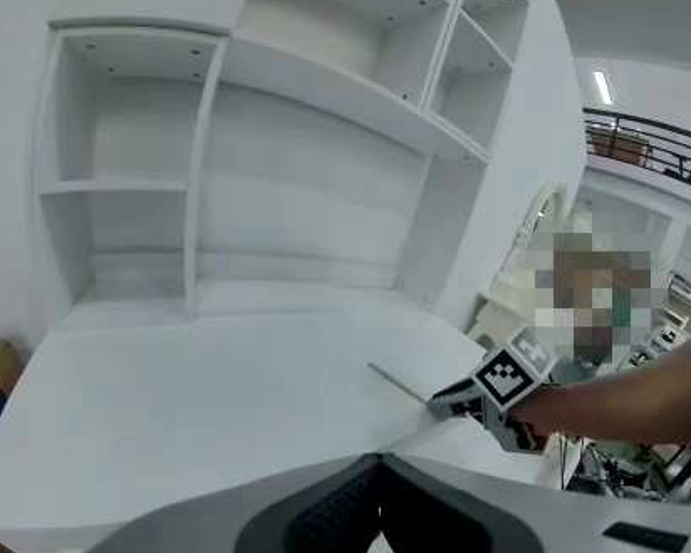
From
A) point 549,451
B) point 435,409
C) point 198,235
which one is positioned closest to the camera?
point 435,409

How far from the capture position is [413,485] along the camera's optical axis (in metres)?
0.065

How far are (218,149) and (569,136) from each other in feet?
6.592

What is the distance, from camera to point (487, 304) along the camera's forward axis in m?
1.366

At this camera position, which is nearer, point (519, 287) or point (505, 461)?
point (505, 461)

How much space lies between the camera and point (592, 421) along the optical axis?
0.557 ft

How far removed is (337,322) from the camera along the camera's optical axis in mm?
602

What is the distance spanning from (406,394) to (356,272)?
54.7cm

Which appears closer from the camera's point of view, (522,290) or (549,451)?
(549,451)

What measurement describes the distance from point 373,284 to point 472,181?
48.2 cm

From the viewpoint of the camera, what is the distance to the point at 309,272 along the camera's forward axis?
2.656 ft

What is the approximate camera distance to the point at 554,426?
208 millimetres

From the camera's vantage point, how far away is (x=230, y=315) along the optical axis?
52.2 cm

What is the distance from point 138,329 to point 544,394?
2.134ft

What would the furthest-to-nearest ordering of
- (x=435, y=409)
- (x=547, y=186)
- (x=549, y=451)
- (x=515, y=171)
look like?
(x=547, y=186) → (x=515, y=171) → (x=549, y=451) → (x=435, y=409)

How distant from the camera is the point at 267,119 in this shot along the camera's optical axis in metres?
0.625

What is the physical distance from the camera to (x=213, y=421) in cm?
26.9

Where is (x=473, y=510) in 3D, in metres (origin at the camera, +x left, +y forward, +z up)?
(-0.035, 0.046, -0.063)

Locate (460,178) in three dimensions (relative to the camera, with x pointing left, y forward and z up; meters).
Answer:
(-0.356, 0.764, 0.327)

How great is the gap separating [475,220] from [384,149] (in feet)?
1.188

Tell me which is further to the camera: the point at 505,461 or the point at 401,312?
the point at 401,312

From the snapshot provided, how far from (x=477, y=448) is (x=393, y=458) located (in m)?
0.539

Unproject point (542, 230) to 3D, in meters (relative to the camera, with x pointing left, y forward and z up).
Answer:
(-1.492, 1.655, 0.423)
